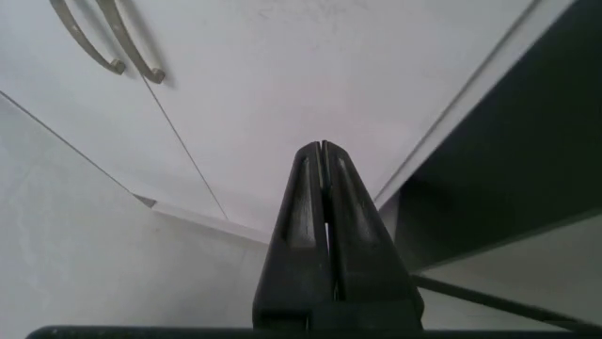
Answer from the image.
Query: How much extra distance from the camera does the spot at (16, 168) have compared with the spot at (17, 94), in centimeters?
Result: 46.2
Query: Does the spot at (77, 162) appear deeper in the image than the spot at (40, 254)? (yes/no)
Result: Yes.
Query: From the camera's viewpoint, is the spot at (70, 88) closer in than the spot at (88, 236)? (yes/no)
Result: Yes.
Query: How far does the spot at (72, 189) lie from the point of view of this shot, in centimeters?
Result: 89.7
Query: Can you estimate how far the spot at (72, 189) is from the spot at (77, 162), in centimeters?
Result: 9.3
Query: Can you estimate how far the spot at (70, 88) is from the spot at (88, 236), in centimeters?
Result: 57.3
